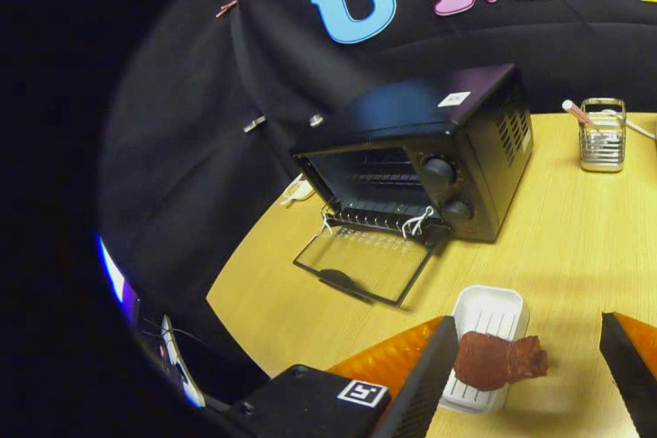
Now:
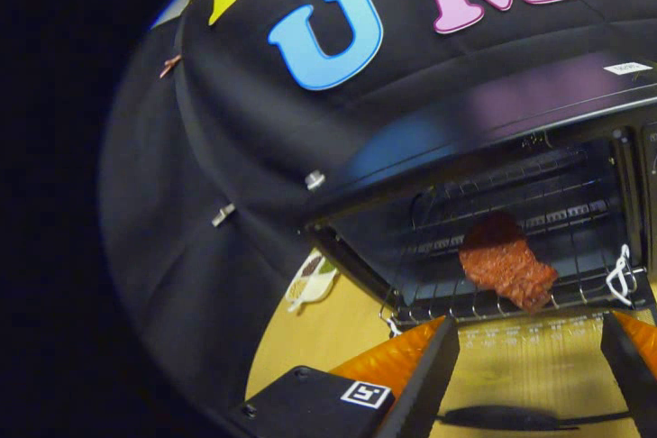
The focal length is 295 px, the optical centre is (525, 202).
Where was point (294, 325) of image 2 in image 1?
[280, 215]
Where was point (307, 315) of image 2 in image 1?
[292, 209]
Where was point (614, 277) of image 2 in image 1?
[413, 221]
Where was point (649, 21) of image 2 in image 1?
[630, 26]
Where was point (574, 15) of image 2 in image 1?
[555, 12]
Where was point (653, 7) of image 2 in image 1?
[639, 13]
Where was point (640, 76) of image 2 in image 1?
[446, 110]
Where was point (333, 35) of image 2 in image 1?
[358, 4]
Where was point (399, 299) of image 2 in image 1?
[338, 204]
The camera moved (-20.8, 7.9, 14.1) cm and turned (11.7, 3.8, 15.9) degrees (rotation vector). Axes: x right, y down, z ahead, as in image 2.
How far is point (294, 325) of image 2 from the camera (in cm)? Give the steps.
Match in image 1: (280, 215)
Lens distortion: too large to triangulate
Depth ~ 34.2 cm
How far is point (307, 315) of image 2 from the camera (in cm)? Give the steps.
Match in image 1: (292, 209)
Lens distortion: too large to triangulate
Depth ~ 35.2 cm
